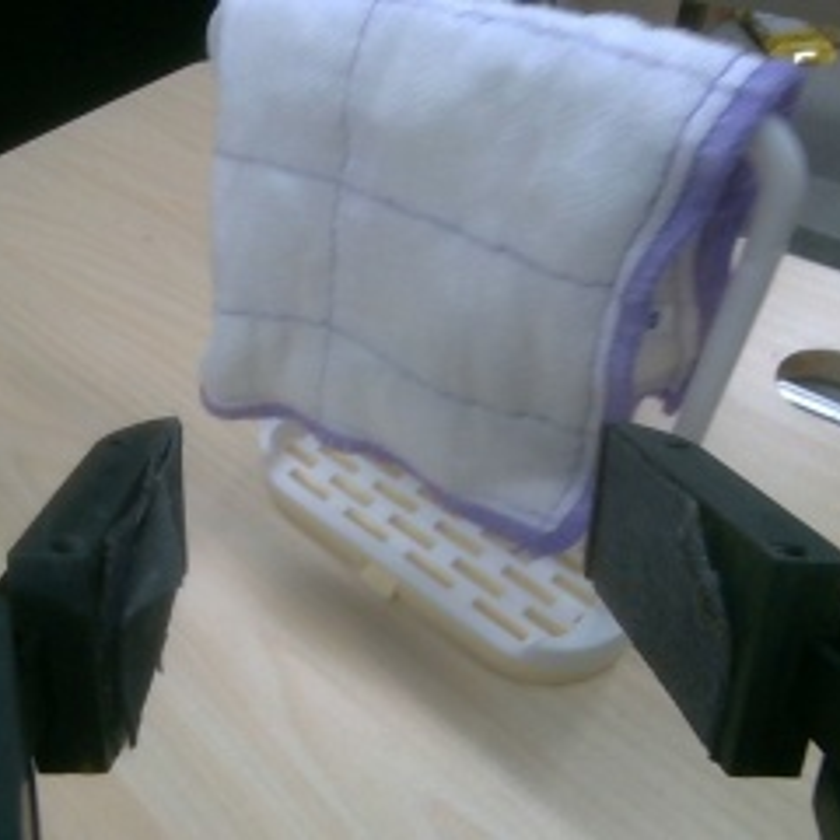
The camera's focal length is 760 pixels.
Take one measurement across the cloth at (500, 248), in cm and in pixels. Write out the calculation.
True size ≈ 13.3 cm
Edge pixels: (217, 144), (706, 325)
Apparent size = √((706 − 217)² + (325 − 144)²) = 521 px
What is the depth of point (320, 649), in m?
0.283
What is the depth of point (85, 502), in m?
0.078
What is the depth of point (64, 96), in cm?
110.8
